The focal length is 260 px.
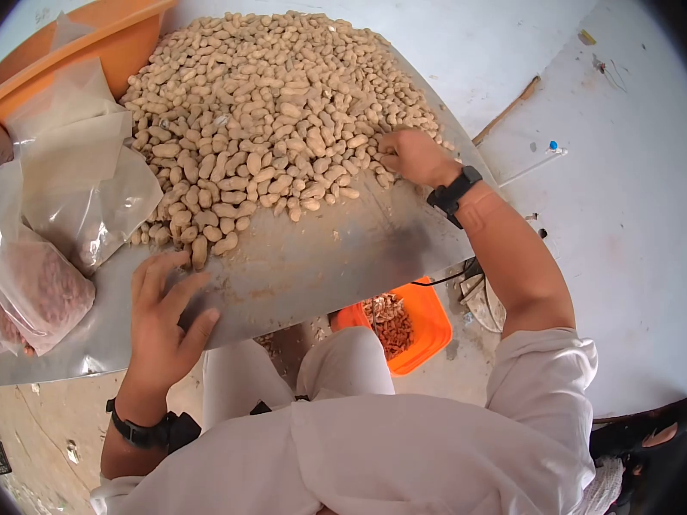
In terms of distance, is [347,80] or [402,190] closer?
[402,190]

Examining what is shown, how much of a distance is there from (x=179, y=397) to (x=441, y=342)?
3.323 feet

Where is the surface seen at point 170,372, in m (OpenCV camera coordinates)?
(-0.163, 0.111, 0.193)

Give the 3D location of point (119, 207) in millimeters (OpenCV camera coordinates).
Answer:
(-270, -61, 229)

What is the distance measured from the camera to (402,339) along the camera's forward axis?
103.4 centimetres

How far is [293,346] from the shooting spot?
1.008m

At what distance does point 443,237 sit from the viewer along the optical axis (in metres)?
0.404

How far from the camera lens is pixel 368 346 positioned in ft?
1.936

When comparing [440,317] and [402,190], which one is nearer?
[402,190]

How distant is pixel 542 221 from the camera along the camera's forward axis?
4.811 ft

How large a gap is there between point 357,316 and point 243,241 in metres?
0.567

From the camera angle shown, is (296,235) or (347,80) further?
(347,80)

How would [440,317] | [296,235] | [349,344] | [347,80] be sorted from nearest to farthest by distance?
[296,235], [347,80], [349,344], [440,317]

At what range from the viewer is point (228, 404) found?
0.424 metres

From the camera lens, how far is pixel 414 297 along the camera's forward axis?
1019 mm

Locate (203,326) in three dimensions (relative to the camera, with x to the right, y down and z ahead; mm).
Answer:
(-136, 68, 224)

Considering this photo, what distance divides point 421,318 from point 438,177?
0.808 m

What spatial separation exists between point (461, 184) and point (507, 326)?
18.3 centimetres

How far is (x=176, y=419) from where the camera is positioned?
8.16 inches

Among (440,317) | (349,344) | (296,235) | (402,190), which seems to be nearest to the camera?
(296,235)

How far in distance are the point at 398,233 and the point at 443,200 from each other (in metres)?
0.090

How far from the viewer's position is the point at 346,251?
33.4 cm

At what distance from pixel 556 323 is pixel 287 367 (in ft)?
3.118
